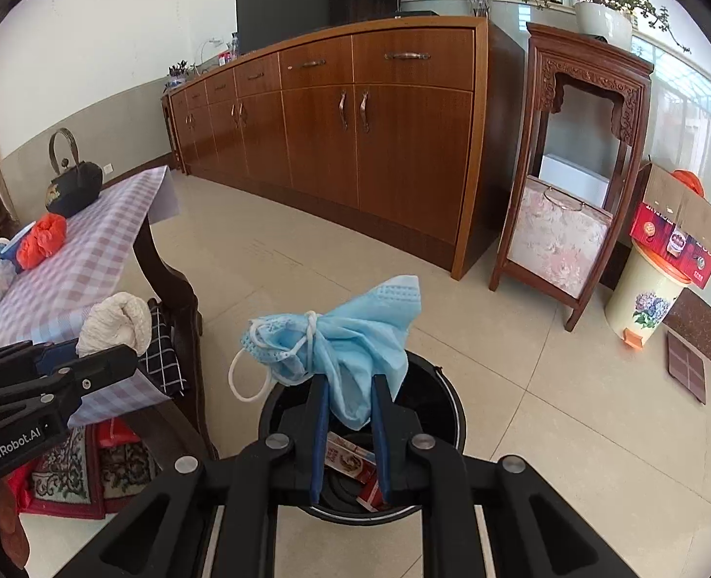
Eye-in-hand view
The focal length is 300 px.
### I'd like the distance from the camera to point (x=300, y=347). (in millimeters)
approx. 113 mm

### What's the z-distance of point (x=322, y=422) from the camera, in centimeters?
approx. 8.6 cm

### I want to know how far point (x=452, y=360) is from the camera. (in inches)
approx. 26.4 in

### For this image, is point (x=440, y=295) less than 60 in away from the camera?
yes

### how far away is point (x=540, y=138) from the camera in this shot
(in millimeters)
approx. 690 mm

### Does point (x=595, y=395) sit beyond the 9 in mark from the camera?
yes

